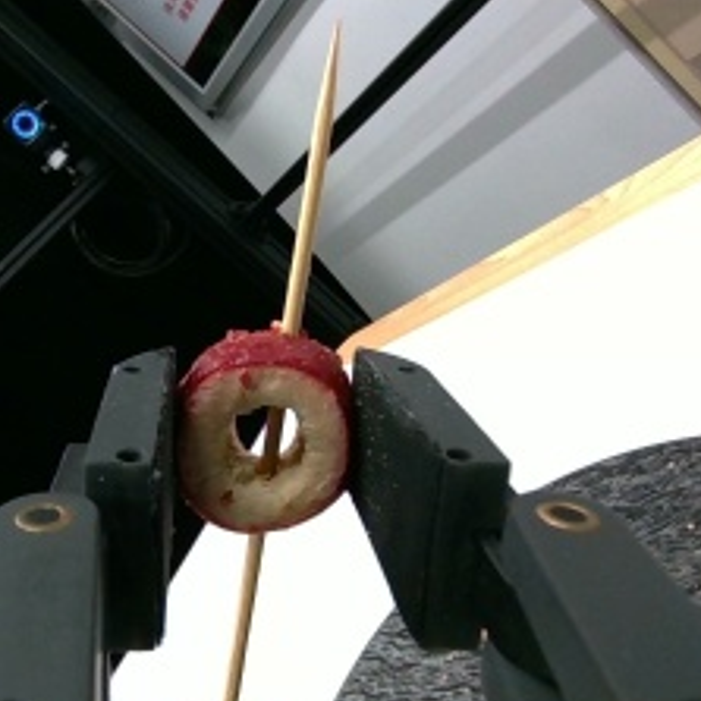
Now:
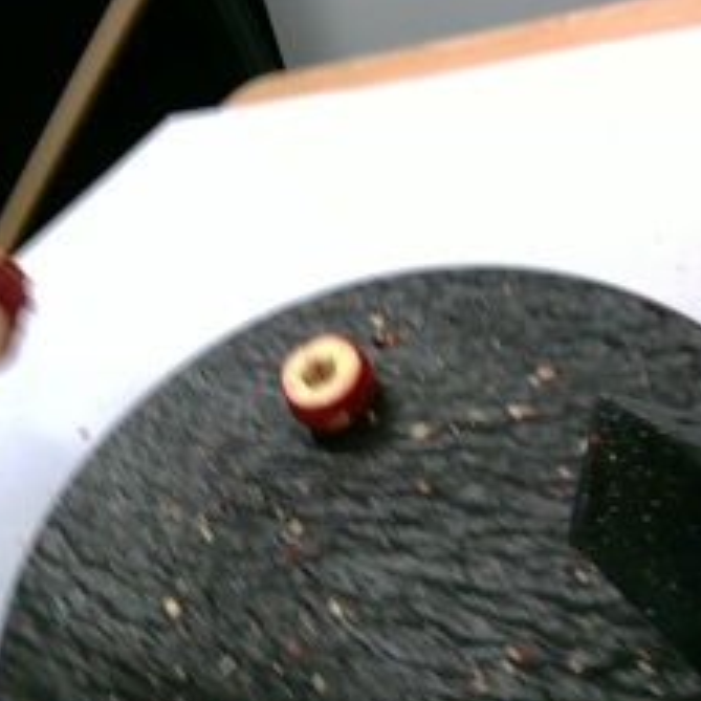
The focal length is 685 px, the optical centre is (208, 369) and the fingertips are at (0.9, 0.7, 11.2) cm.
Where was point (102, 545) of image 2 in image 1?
out of view
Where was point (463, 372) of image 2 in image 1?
[674, 568]
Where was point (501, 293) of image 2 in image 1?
[669, 473]
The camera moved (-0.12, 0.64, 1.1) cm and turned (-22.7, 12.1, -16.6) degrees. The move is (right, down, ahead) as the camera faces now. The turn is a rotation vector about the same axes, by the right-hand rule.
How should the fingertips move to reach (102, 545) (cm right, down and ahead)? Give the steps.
In image 1: out of view, so can't triangulate
Depth by eye ≈ 22.4 cm
Right of the camera = (x - centre x) · depth / focal length = (102 - 208) · 22.4 / 685 = -3.5 cm
Down from the camera = (y - centre y) · depth / focal length = (545 - 369) · 22.4 / 685 = 5.8 cm
From the fingertips = (right, down, depth) - fingertips = (-3.5, 5.8, 22.4) - (0.9, 0.7, 11.2) = (-4.4, 5.1, 11.2) cm
Between the fingers? no
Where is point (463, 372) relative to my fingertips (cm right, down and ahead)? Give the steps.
In image 1: (674, 568)
Lens distortion: too large to triangulate
Depth by eye ≈ 20.4 cm
Right of the camera = (x - centre x) · depth / focal length = (463 - 208) · 20.4 / 685 = 7.6 cm
Down from the camera = (y - centre y) · depth / focal length = (372 - 369) · 20.4 / 685 = 0.1 cm
From the fingertips = (right, down, depth) - fingertips = (7.6, 0.1, 20.4) - (0.9, 0.7, 11.2) = (6.7, -0.6, 9.2) cm
Between the fingers? no
